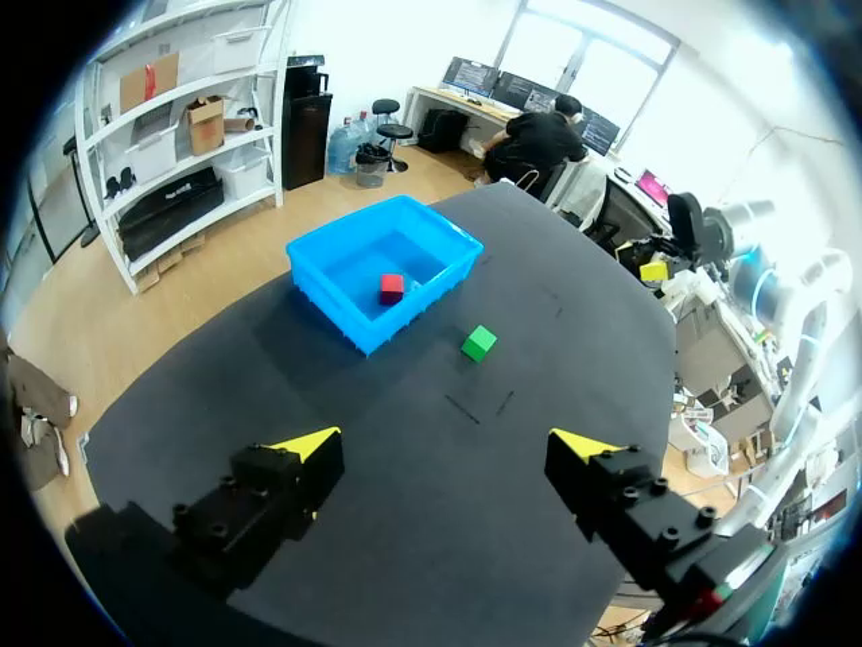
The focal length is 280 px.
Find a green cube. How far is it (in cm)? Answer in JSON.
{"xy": [480, 340], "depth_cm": 35.6}
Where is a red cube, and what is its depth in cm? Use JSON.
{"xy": [391, 282], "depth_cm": 36.2}
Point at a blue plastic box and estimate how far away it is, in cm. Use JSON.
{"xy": [396, 236], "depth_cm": 46.4}
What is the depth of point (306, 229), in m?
1.43
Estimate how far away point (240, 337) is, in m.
0.29
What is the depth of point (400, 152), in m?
2.34
